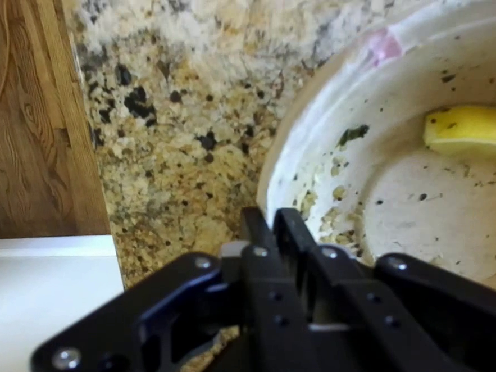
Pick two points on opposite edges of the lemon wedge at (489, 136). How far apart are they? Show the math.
True size ≈ 2.3 cm
Endpoints: (488, 158), (492, 107)
Apparent size = √((492 − 488)² + (158 − 107)²) = 51 px
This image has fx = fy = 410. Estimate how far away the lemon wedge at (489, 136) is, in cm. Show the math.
Depth = focal length × true size ÷ apparent size = 410 × 2.3 ÷ 51 = 18.5 cm
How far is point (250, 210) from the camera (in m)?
0.16
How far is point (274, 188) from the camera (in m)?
0.16
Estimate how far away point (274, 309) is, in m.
0.09
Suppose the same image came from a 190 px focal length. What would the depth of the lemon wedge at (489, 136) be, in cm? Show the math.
Depth = focal length × true size ÷ apparent size = 190 × 2.3 ÷ 51 = 8.6 cm
